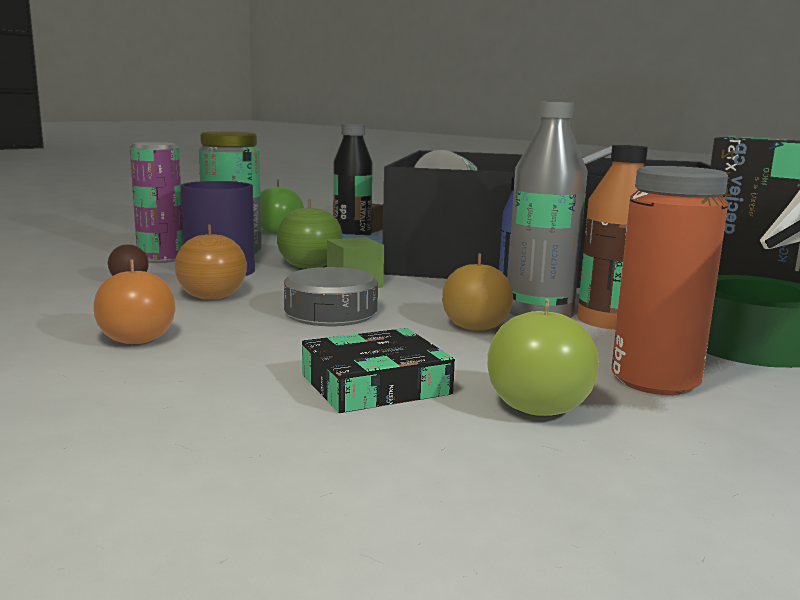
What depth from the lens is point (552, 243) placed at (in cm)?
66.6

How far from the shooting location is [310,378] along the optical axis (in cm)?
52.1

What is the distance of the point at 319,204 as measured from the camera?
134.4 cm

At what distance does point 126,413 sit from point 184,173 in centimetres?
138.5

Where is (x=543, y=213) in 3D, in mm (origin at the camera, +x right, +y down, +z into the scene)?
(127, -76, 660)

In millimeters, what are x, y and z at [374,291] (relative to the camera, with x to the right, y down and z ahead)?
(-23, -8, 668)

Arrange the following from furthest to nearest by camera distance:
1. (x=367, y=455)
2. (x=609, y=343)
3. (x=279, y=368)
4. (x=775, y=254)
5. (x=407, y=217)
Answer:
(x=407, y=217) → (x=775, y=254) → (x=609, y=343) → (x=279, y=368) → (x=367, y=455)

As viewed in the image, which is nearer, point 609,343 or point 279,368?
point 279,368

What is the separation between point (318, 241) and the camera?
0.82 m

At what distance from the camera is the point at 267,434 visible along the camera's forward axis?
0.45m

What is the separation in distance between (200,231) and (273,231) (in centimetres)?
25.2

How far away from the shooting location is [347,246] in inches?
29.98

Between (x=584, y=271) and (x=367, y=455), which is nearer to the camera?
(x=367, y=455)

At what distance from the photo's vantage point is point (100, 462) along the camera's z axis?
0.41 meters

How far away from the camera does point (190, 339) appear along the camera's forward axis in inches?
23.94

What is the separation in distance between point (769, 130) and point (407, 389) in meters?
2.72

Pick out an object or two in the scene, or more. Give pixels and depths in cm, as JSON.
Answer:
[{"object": "can", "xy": [330, 296], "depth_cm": 64.1}, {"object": "jar", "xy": [669, 278], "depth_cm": 49.5}]

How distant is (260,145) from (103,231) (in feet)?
5.61
